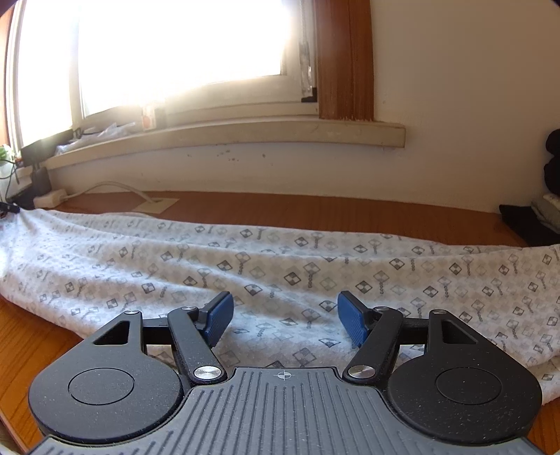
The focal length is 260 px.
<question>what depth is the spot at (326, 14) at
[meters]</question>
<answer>approximately 0.241 m</answer>
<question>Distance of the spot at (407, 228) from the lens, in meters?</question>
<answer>approximately 0.290 m</answer>
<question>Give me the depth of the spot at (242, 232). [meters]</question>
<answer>approximately 0.263 m</answer>
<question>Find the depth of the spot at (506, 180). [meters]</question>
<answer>approximately 0.285 m</answer>
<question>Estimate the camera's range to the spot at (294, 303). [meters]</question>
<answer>approximately 0.172 m</answer>
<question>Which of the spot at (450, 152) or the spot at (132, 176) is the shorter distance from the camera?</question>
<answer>the spot at (450, 152)</answer>
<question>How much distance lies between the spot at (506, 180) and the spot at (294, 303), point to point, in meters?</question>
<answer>approximately 0.369 m</answer>
